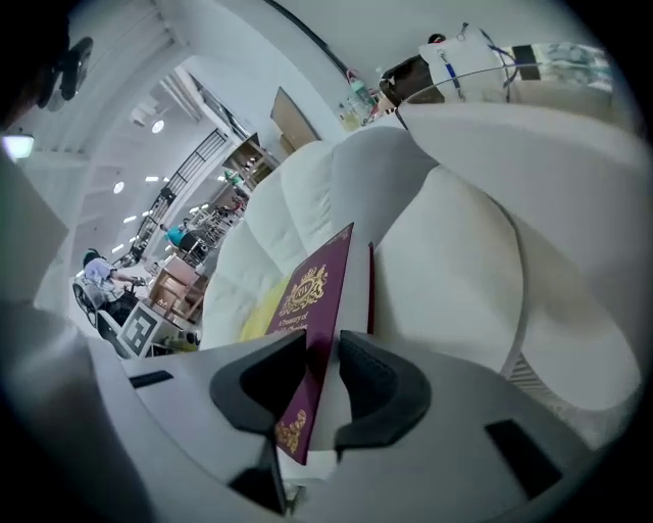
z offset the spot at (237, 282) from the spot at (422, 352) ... 44.4 cm
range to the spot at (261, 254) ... 52.2 cm
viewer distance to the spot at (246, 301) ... 48.0 cm
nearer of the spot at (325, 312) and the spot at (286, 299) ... The spot at (325, 312)
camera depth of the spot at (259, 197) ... 51.3 cm
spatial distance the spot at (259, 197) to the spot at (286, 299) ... 47.3 cm
